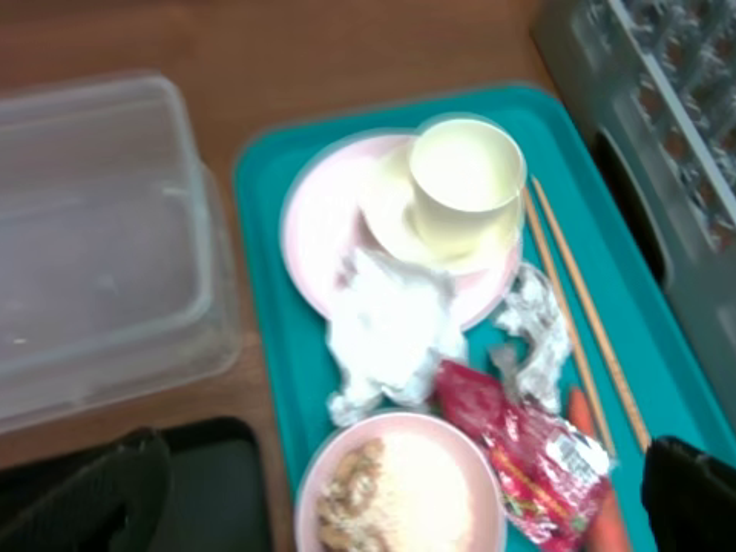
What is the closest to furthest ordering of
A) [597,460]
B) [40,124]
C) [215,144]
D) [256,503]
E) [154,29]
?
[597,460] < [256,503] < [40,124] < [215,144] < [154,29]

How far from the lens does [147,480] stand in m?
0.09

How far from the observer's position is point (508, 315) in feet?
1.19

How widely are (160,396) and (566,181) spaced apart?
371 millimetres

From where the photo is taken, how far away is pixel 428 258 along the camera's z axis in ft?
1.29

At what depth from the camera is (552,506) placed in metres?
0.29

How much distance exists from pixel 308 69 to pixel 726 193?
0.37 metres

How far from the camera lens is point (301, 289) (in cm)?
37.0

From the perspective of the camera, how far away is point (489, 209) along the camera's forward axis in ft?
1.04

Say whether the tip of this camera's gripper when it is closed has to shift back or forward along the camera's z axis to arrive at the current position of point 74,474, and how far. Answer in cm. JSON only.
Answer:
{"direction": "back", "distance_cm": 2.0}

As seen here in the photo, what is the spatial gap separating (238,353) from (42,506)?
0.32 m

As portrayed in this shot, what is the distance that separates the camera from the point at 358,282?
350 mm

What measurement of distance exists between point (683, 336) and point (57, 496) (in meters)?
0.40

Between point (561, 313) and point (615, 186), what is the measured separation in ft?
0.46

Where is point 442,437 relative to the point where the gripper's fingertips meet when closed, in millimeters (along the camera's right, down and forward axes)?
(41, 68, 216)

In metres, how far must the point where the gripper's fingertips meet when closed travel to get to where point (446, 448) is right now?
0.24

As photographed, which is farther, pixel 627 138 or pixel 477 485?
pixel 627 138

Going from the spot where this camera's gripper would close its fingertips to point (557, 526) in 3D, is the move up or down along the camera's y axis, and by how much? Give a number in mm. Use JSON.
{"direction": "down", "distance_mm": 119}

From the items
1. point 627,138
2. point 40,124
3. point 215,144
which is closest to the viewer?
point 40,124

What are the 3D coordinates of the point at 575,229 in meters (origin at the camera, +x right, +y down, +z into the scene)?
(0.177, -0.040, 0.411)

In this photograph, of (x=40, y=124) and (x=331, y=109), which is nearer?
(x=40, y=124)

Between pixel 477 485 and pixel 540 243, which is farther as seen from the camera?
pixel 540 243

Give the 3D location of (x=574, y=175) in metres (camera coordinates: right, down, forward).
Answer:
(0.184, -0.090, 0.431)

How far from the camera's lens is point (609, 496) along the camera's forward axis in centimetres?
30.5

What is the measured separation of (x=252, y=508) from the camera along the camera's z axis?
0.33m

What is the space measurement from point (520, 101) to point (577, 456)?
0.32 m

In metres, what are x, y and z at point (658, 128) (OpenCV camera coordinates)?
(0.222, -0.113, 0.361)
